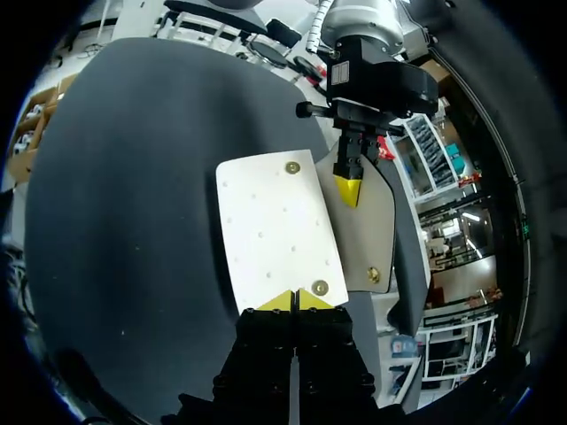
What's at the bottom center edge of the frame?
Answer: It's a black gripper with yellow fingertips.
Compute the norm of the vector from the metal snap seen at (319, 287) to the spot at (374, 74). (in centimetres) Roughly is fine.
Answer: approx 22 cm
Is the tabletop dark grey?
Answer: Yes, dark grey.
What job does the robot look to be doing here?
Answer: Handling a flat white piece with brass-colored fittings
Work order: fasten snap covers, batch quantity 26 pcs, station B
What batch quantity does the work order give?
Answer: 26 pcs
